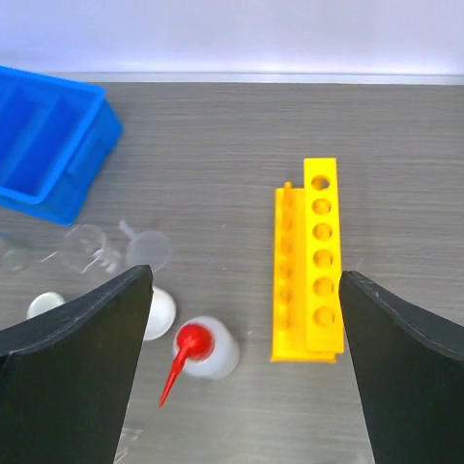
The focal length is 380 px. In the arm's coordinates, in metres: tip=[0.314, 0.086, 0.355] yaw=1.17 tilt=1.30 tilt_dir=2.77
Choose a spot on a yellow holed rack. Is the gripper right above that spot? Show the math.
Yellow holed rack: pixel (308, 326)
Spot straight below the gripper: (271, 362)
Gap right in the picture ≈ 0.042 m
Gap up in the picture ≈ 0.027 m
Picture right, in the arm's axes = (cos(yaw), sin(yaw)) = (cos(1.17), sin(1.17)) = (0.390, 0.921)
Picture up, in the arm's axes = (-sin(yaw), cos(yaw)) = (-0.921, 0.390)
Move = gap right × picture right + gap up × picture up = 0.042 × (0.390, 0.921) + 0.027 × (-0.921, 0.390) = (-0.008, 0.049) m
Goal = tip + move = (0.314, 0.086) + (-0.008, 0.049) = (0.306, 0.135) m
Length of the move = √((-0.008)² + 0.049²) = 0.050 m
Lined up (within 0.02 m)? 0.050 ≥ 0.02, so no
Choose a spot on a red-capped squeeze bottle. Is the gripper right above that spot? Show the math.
Red-capped squeeze bottle: pixel (205, 348)
Spot straight below the gripper: (271, 362)
Gap right in the picture ≈ -0.056 m
Gap up in the picture ≈ 0.000 m
Picture right, in the arm's axes = (cos(yaw), sin(yaw)) = (cos(1.17), sin(1.17)) = (0.390, 0.921)
Picture up, in the arm's axes = (-sin(yaw), cos(yaw)) = (-0.921, 0.390)
Move = gap right × picture right + gap up × picture up = -0.056 × (0.390, 0.921) + 0.000 × (-0.921, 0.390) = (-0.022, -0.052) m
Goal = tip + move = (0.314, 0.086) + (-0.022, -0.052) = (0.292, 0.034) m
Length of the move = √((-0.022)² + (-0.052)²) = 0.056 m
Lined up (within 0.02 m)? 0.056 ≥ 0.02, so no
